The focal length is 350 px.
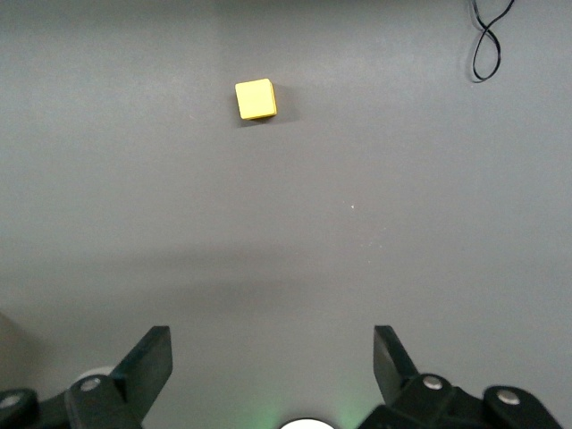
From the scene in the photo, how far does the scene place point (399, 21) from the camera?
20.19 inches

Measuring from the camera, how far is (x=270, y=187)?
1.897 feet

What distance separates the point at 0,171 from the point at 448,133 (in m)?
0.76

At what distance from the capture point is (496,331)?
61.8 cm

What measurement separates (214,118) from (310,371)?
0.49 metres

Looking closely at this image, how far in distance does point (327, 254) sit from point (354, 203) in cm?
10.0

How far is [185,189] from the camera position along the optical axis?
58.6 centimetres

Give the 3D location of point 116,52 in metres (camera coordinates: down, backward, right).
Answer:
(-0.258, -0.541, -0.271)

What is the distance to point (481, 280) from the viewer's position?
59.7cm

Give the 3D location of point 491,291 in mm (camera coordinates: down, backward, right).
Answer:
(133, -601, 355)

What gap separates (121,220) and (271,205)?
10.41 inches

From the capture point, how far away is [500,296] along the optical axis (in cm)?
60.2

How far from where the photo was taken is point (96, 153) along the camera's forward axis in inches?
22.78

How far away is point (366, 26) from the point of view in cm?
51.6

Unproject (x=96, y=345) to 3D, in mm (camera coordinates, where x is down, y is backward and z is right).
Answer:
(251, -663, -370)

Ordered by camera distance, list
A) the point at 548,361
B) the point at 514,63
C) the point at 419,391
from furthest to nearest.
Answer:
the point at 548,361, the point at 514,63, the point at 419,391

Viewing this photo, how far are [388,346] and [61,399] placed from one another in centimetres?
11.1

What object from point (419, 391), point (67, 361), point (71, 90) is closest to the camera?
point (419, 391)

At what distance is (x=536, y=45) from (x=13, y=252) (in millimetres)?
938

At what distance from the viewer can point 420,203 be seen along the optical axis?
0.57 meters

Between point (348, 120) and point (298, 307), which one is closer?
point (348, 120)

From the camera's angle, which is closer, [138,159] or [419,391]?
[419,391]
